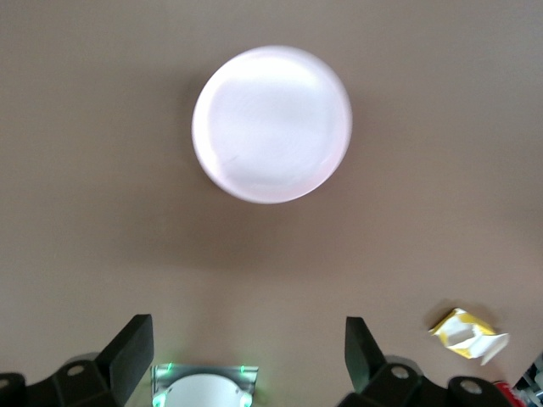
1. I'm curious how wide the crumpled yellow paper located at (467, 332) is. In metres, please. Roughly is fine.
My estimate is 0.08 metres.
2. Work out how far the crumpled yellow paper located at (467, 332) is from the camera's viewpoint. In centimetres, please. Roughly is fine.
About 58 centimetres.
